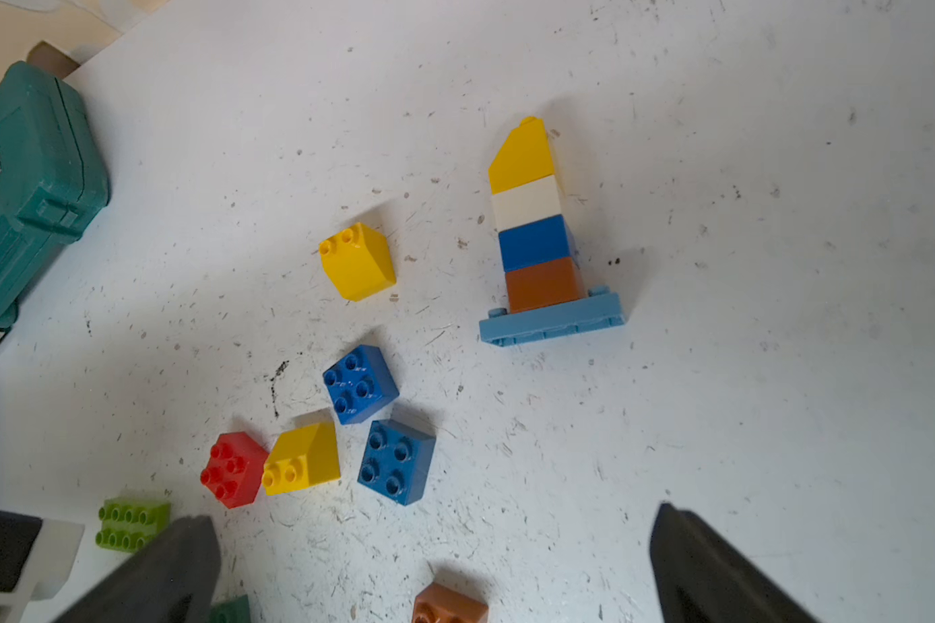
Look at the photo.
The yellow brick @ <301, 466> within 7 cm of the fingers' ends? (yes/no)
No.
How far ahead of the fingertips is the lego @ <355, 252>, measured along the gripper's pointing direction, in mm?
Around 182 mm to go.
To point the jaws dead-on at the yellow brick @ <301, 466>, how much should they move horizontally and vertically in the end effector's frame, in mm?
Move the gripper 71 mm left and 108 mm down.
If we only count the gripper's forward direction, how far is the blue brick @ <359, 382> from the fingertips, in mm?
Around 141 mm to go.
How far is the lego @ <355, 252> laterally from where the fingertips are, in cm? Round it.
4 cm left, more or less.
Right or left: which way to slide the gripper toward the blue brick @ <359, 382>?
Left!
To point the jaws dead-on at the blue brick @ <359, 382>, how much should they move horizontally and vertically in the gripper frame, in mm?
To center the blue brick @ <359, 382> on the tool axis, the gripper moves 39 mm left and 69 mm down.
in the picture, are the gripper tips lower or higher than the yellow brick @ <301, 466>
In the picture, the gripper tips appear lower than the yellow brick @ <301, 466>.
